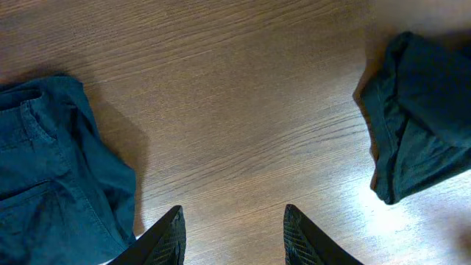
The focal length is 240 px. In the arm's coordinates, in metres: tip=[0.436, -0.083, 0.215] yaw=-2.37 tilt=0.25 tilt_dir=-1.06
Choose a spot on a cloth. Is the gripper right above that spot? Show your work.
Cloth: pixel (416, 96)
Where the gripper would land: (225, 122)
Offset right in the picture ≈ 0.249 m
Offset up in the picture ≈ 0.037 m
Picture right, in the arm's axes = (cos(yaw), sin(yaw)) = (cos(-2.37), sin(-2.37)) = (-0.717, -0.697)
Picture up, in the arm's axes = (-sin(yaw), cos(yaw)) = (0.697, -0.717)
Move = offset right × picture right + offset up × picture up = 0.249 × (-0.717, -0.697) + 0.037 × (0.697, -0.717) = (-0.153, -0.200) m
Goal = tip + move = (0.436, -0.083) + (-0.153, -0.200) = (0.283, -0.283) m
Distance to move = √((-0.153)² + (-0.200)²) = 0.252 m
Lined up (within 0.02 m)? 0.252 ≥ 0.02, so no
